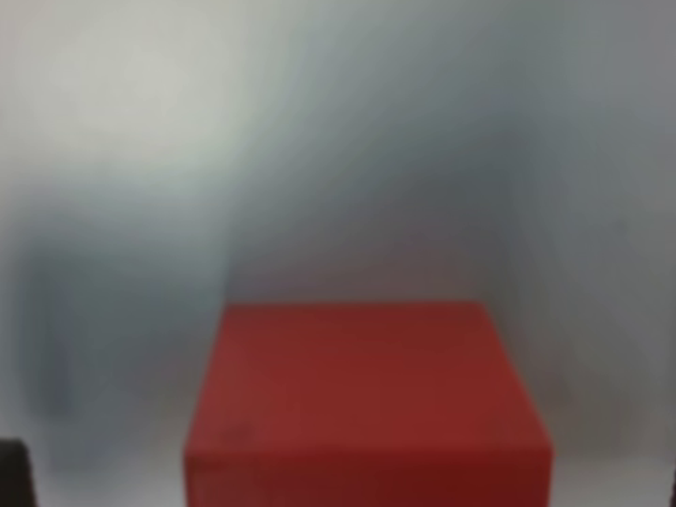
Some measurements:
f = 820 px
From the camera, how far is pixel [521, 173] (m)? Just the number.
0.13
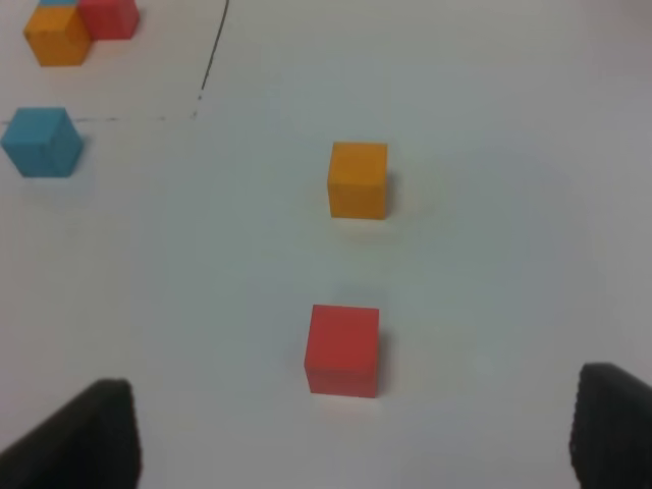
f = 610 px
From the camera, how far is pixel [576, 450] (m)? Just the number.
0.12
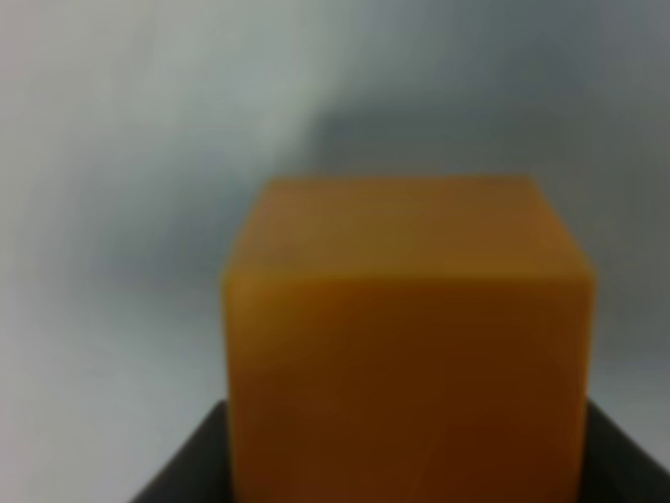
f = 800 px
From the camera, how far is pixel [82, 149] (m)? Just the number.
0.16
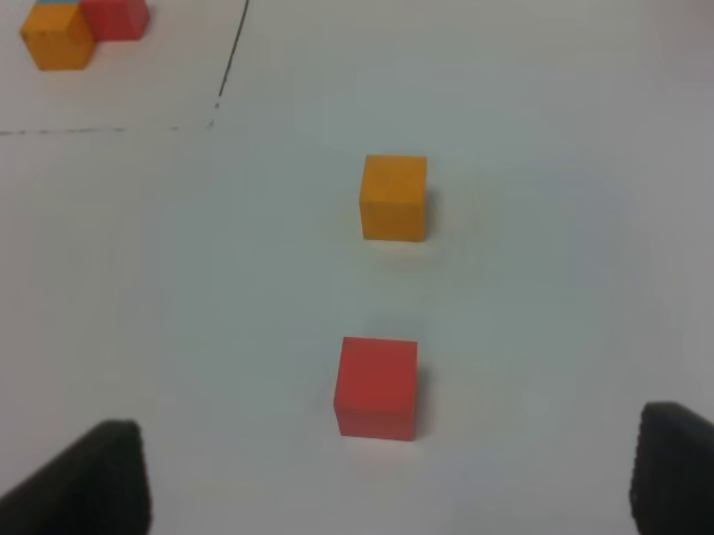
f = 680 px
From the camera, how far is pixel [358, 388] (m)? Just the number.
0.35
